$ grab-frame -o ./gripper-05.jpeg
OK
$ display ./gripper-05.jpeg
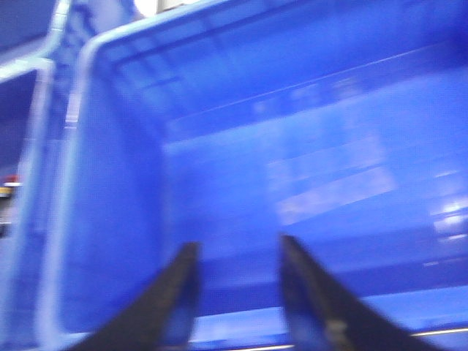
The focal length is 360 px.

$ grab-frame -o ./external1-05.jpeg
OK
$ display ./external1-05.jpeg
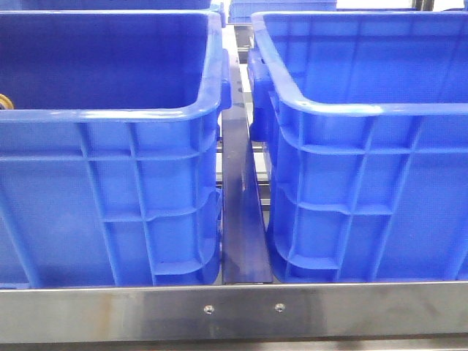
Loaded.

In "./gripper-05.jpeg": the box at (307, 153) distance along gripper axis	32.7 cm
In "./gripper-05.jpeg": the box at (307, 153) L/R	right
